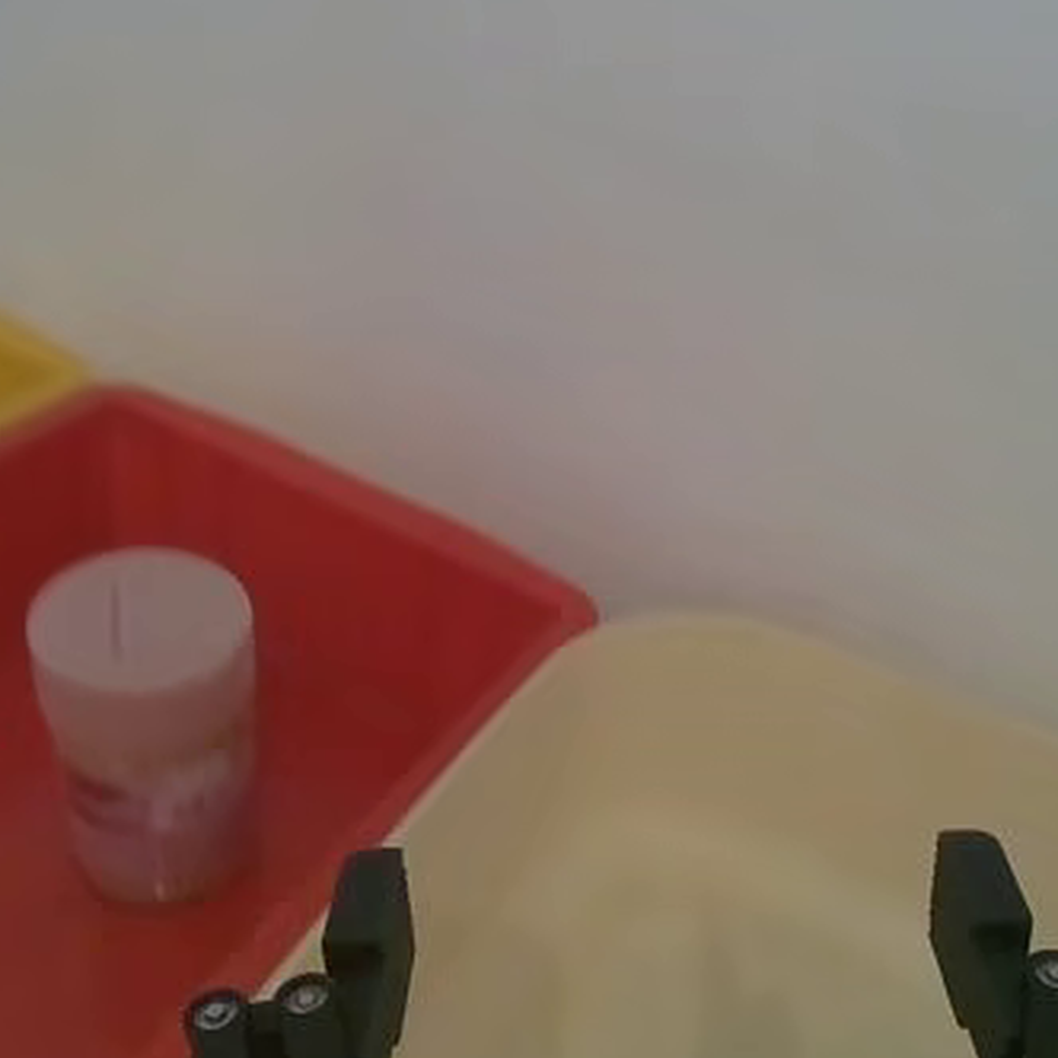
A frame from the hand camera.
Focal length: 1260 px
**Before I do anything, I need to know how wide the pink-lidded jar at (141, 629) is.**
4 cm.

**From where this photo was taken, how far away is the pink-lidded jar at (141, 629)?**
29 cm.

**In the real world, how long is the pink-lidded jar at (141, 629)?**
9 cm.

